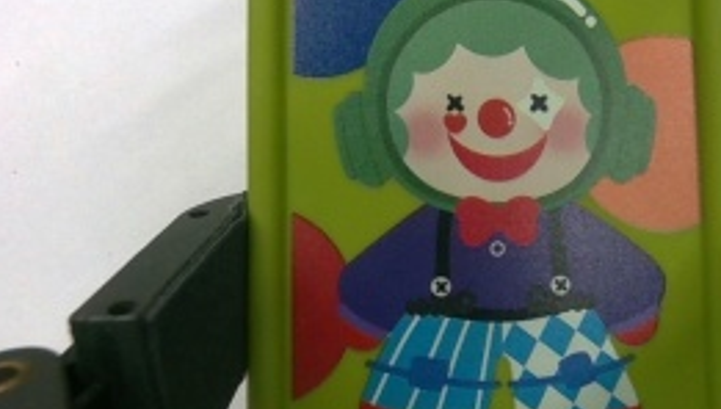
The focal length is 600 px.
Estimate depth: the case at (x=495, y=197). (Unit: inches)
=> 3.3
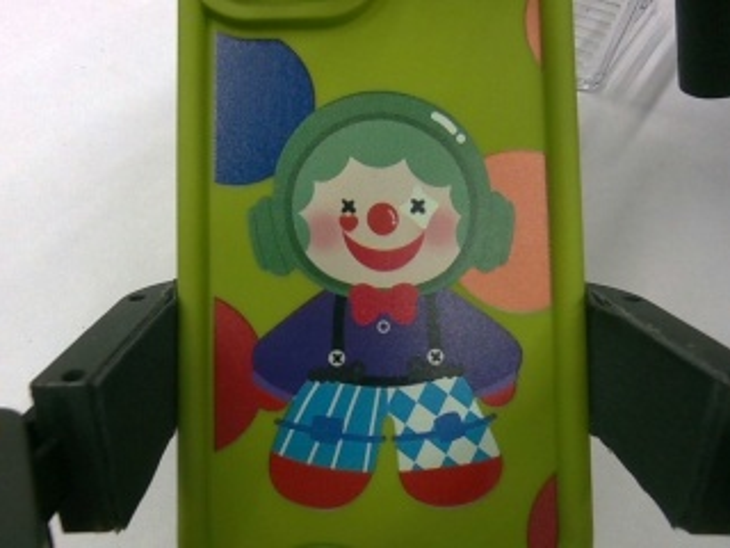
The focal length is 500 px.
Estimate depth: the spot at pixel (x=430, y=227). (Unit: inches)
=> 3.4
